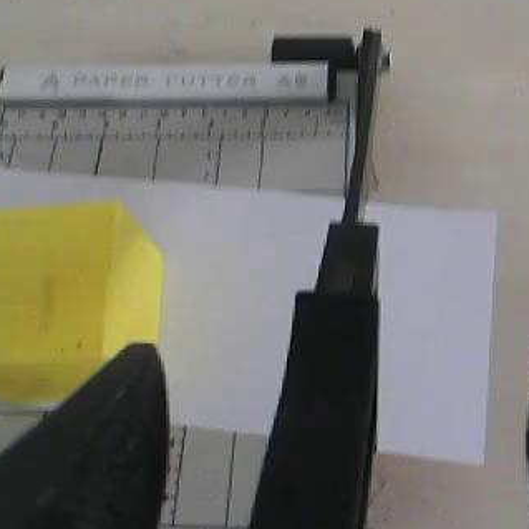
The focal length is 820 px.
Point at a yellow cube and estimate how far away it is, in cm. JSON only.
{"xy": [53, 289], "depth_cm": 29.0}
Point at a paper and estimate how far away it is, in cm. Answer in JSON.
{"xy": [242, 249], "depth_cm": 35.7}
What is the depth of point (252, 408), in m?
0.32
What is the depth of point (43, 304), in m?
0.29
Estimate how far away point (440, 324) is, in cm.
33.3
